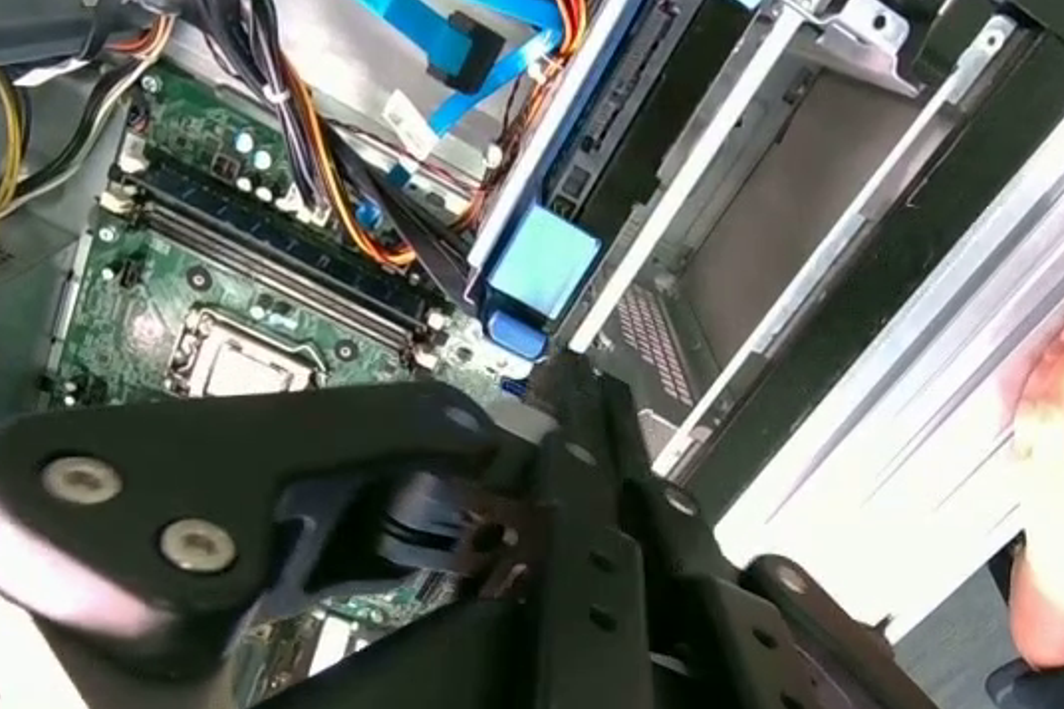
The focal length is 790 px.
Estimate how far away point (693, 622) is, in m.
0.102
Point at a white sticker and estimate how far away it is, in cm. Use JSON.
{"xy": [403, 118], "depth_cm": 29.6}
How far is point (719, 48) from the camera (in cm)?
19.6
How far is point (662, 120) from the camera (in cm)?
20.5
